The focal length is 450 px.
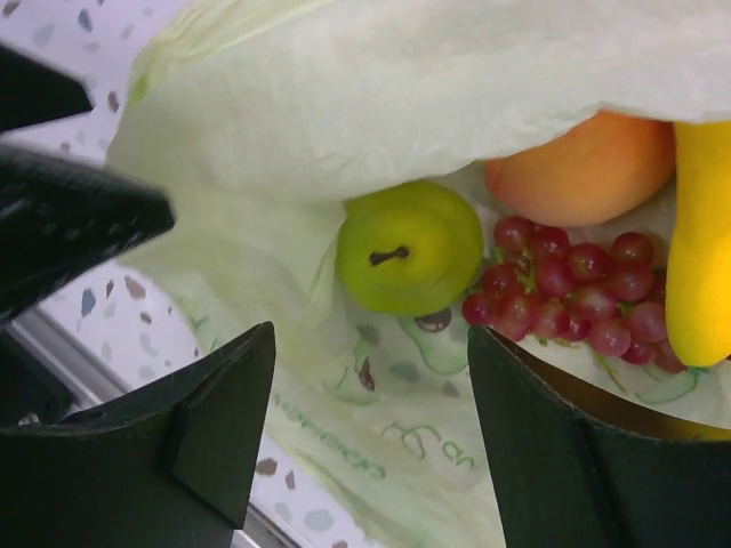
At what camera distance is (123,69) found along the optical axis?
29.7cm

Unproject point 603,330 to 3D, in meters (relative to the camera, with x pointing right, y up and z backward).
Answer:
(0.106, -0.023, -0.206)

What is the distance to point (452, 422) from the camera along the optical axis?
25.9 cm

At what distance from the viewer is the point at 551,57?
3.69 inches

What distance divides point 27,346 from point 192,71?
31.9 cm

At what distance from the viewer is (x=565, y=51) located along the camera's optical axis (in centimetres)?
9.3

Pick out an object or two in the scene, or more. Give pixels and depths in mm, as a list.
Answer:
- pink-orange peach (583, 166): 177 mm
- yellow banana (703, 250): 147 mm
- dark stem (384, 257): 200 mm

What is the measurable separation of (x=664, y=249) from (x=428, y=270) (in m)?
0.11

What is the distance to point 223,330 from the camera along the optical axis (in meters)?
0.19

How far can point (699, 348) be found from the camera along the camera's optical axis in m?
0.16

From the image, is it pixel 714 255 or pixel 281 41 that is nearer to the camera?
pixel 281 41

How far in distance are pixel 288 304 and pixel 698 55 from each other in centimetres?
16.9

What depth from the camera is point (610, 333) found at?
205mm

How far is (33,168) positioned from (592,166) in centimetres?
18.0

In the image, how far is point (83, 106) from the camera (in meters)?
0.18

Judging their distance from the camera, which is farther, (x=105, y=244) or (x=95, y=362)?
(x=95, y=362)

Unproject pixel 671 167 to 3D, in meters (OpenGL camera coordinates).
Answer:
(0.117, 0.045, -0.176)
